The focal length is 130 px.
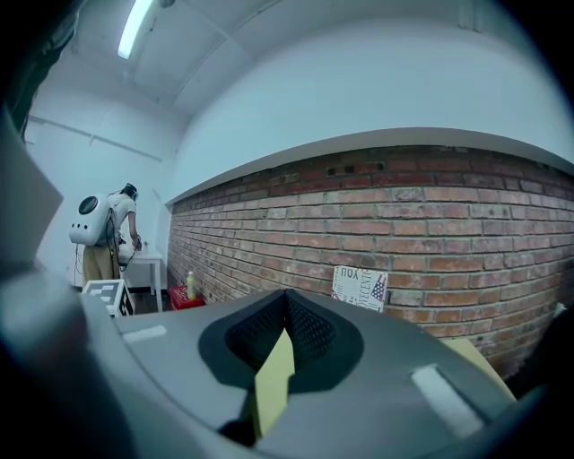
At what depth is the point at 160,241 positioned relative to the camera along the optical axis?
5.252 feet

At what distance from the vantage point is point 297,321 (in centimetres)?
8.6

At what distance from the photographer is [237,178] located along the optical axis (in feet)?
2.788

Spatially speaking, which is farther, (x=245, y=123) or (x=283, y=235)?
(x=245, y=123)

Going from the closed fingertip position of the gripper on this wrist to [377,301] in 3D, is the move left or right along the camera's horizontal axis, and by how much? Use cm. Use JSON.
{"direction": "right", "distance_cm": 25.5}

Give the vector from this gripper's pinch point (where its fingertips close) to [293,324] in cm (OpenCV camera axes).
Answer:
(1.2, 2.2, -1.8)

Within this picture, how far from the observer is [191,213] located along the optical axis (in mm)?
1215

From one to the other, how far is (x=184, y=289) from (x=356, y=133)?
1539mm

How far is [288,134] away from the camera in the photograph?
490 mm

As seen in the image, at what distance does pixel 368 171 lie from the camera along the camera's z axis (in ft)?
1.442

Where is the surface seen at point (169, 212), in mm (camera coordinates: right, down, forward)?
(-1800, -200, 1696)

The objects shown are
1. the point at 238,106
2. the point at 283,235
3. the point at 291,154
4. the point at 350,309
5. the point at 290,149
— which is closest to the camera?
the point at 350,309

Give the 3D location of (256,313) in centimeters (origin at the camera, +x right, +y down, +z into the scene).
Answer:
(-1.9, 5.4, 7.4)

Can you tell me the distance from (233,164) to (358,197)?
624 millimetres

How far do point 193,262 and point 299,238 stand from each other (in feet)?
3.489

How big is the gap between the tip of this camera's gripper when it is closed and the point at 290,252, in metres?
0.467

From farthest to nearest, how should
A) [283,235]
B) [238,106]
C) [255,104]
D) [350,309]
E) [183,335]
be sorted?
[238,106] > [255,104] > [283,235] > [350,309] > [183,335]

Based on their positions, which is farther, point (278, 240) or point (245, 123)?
point (245, 123)

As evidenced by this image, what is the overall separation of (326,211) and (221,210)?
732mm

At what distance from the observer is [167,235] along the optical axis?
5.485 ft

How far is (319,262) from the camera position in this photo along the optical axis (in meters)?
0.497

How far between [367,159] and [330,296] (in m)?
0.535

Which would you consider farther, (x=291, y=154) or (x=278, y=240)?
(x=278, y=240)

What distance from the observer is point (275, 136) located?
526mm

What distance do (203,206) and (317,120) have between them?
1.093 meters

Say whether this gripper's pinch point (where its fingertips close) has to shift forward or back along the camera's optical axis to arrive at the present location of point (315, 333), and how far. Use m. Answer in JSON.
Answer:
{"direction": "back", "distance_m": 0.038}

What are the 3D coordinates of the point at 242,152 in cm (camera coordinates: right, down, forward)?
(-22.8, -38.0, 63.8)
